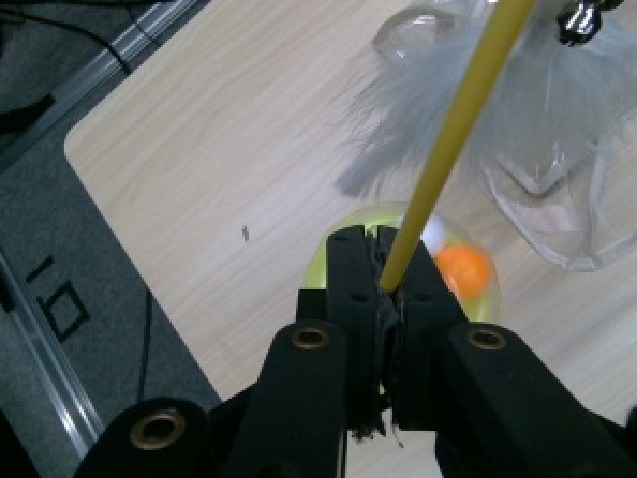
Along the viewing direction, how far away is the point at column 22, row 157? Approximately 1.31 meters.
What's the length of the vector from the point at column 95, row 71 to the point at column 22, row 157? Approximately 0.32 meters.
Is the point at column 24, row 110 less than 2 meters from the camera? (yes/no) Yes.
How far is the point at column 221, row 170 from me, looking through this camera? Approximately 0.46 meters.
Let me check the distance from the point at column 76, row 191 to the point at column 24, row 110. Approximately 0.27 meters.
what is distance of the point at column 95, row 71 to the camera Approximately 1.27 meters.
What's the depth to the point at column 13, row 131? Approximately 1.29 meters.
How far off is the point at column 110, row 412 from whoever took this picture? Approximately 1.16 meters.
